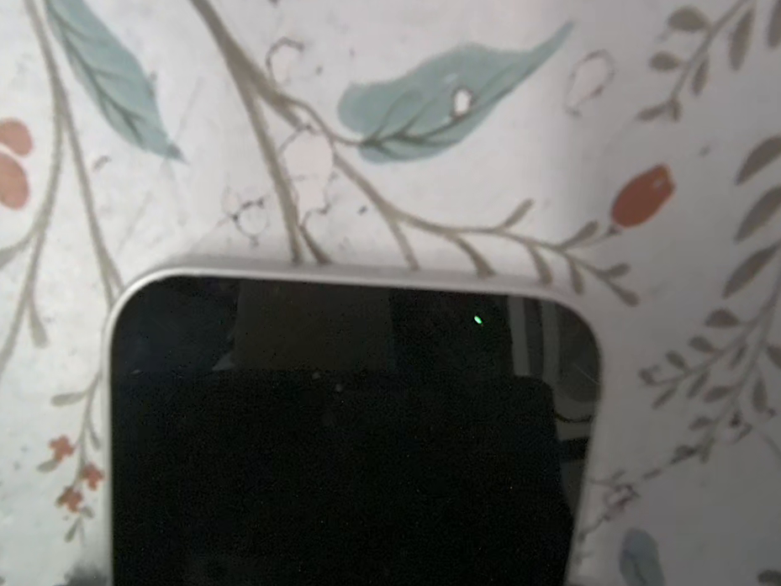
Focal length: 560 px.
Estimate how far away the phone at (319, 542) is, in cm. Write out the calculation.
Real size ≈ 7.6 cm
Edge pixels: (112, 542), (572, 542)
Size in pixels = 572 − 112 = 460 px
Depth = focal length × real size ÷ size in pixels = 560 × 7.6 ÷ 460 = 9.3 cm
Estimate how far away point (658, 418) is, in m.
0.091
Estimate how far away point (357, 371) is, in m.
0.086
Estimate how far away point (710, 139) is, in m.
0.081
